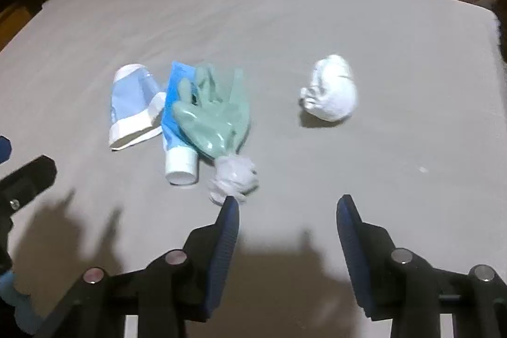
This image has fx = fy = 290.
Is a finger opening of 0.08 meters wide enough for the white tissue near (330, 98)? Answer: Yes
Which is it in the photo: is the white tissue to the left or to the right of the green glove? Answer: Right
